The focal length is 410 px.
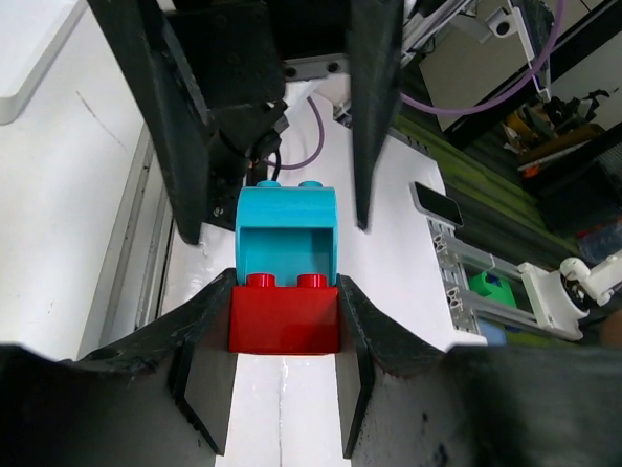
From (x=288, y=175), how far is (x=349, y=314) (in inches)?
22.64

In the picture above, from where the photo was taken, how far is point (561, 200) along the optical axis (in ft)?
13.221

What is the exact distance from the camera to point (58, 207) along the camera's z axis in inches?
16.57

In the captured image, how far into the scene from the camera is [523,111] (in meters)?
4.566

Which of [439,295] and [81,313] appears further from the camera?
[439,295]

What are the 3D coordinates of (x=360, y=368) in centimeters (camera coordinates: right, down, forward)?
(0.9, 2.5, 7.5)

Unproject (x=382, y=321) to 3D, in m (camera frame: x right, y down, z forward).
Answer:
(0.017, 0.021, 0.097)

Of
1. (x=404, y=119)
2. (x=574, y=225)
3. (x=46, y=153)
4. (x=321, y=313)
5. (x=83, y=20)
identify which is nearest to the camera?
(x=321, y=313)

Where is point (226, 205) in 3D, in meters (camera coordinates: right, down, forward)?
(-0.110, -0.036, 0.537)

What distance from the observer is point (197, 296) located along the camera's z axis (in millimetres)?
114

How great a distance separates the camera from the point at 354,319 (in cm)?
9.7

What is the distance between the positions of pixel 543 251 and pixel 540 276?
314.1 cm

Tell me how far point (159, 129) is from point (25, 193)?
0.355m

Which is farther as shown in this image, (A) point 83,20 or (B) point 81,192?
(A) point 83,20

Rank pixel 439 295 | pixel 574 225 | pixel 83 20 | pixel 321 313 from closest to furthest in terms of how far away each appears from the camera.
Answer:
pixel 321 313 < pixel 83 20 < pixel 439 295 < pixel 574 225

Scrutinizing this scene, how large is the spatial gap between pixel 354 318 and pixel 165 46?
114 mm

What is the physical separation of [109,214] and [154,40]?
1.184 feet

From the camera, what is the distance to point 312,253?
13.3 centimetres

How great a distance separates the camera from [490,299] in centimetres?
81.0

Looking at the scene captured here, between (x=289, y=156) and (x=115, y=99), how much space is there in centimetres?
27.3

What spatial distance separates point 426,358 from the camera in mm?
73

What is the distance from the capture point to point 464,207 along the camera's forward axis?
123.36 inches
